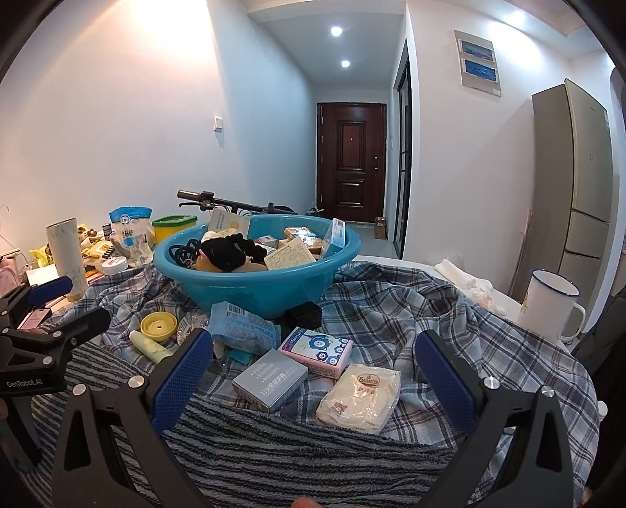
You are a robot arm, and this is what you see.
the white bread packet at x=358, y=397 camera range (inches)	7.4
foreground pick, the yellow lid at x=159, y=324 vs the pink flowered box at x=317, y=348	pink flowered box
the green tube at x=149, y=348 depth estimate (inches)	9.0
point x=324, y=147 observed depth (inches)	150.8
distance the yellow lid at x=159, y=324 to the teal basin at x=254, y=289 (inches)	6.6
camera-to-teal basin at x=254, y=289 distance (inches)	10.6
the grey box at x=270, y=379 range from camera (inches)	8.1
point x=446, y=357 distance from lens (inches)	3.0
